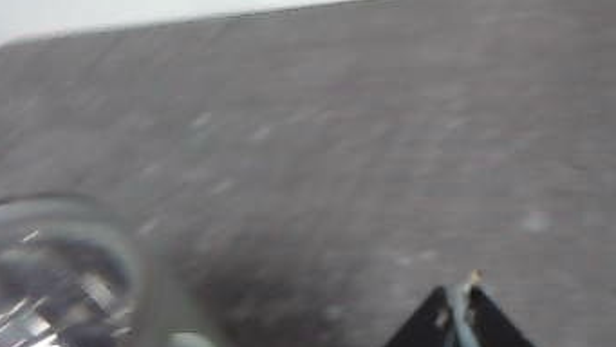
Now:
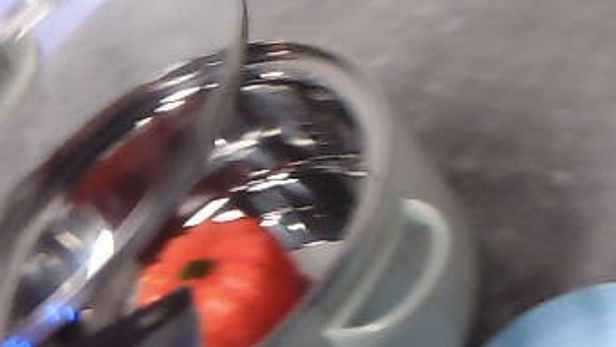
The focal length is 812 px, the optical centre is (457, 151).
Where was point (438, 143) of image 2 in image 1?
[212, 296]
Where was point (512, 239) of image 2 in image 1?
out of view
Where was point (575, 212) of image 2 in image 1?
[348, 342]
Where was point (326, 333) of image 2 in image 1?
out of view
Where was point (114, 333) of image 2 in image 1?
on the gripper
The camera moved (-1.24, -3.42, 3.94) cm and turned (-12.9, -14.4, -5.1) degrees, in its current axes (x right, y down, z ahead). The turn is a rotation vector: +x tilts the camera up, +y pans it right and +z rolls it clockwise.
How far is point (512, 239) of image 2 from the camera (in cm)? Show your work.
Same point in image 1: out of view, so can't triangulate
Depth by eye ≈ 48.2 cm
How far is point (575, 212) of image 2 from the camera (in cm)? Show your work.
Same point in image 1: (348, 342)
Lens distortion: small
With the camera's turn undone = (348, 342) rotated by (12.9, 14.4, 5.1) degrees = (546, 154)
Disparity in y = 154 − 212 = -58 px
Pixels from centre = 154 − 151 = 3 px
Depth = (focal length × move down − pixels from centre × move ahead) / disparity = (812 × (-3.42) − 3 × 3.94) / (-58) = (-2777.04 − 11.82) / (-58) = -2788.86 / (-58) = 48.1 cm
